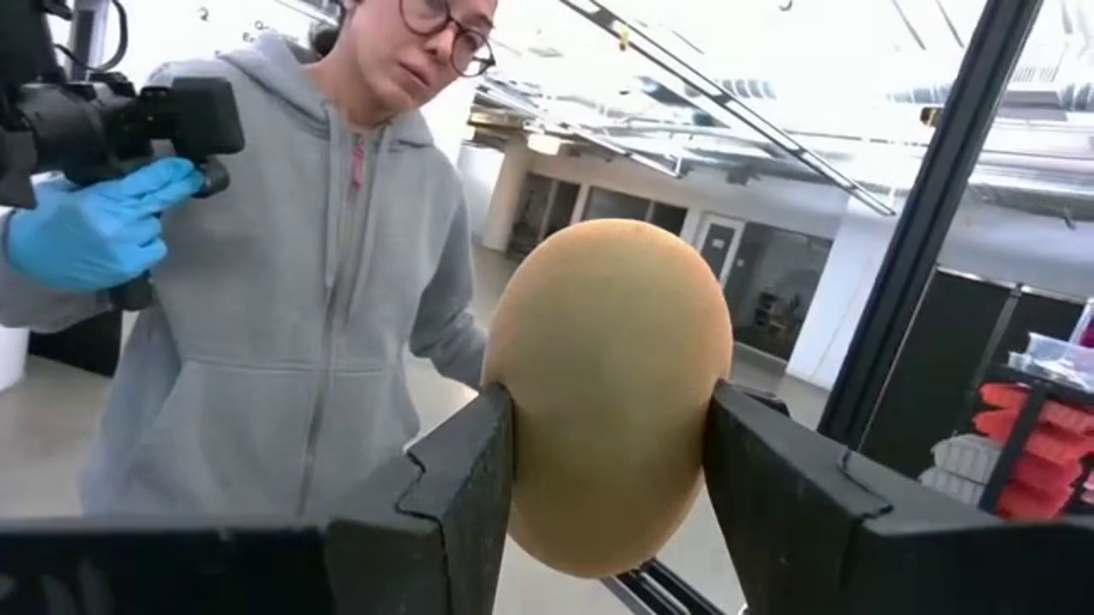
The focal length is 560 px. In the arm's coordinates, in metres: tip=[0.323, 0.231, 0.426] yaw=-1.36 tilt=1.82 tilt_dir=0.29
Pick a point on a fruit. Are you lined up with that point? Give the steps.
Fruit: pixel (607, 393)
Spot straight below the gripper: (602, 403)
Error right in the picture ≈ -0.002 m
Error up in the picture ≈ -0.015 m
Picture right, in the arm's axes = (cos(yaw), sin(yaw)) = (cos(-1.36), sin(-1.36)) = (0.209, -0.978)
Picture up, in the arm's axes = (-sin(yaw), cos(yaw)) = (0.978, 0.209)
Move = error right · picture right + error up · picture up = -0.002 · (0.209, -0.978) + (-0.015) · (0.978, 0.209) = (-0.015, -0.001) m
Goal = tip + move = (0.323, 0.231) + (-0.015, -0.001) = (0.308, 0.230) m
Length of the move = √((-0.015)² + (-0.001)²) = 0.015 m
Lined up (within 0.02 m)? 0.015 < 0.02, so yes
